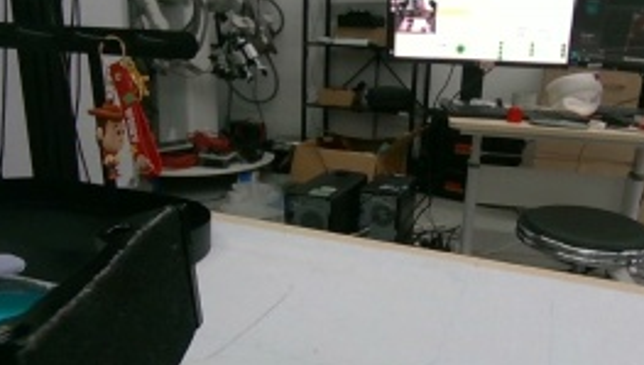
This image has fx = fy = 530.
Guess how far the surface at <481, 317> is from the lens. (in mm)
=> About 391 mm.
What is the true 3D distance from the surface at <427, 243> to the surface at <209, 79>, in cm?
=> About 179.4 cm.
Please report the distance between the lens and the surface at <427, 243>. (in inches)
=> About 87.6 in.
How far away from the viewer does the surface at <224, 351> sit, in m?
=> About 0.349 m.
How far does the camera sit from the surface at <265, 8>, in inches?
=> About 138.5 in.
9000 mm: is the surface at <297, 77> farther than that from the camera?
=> No.
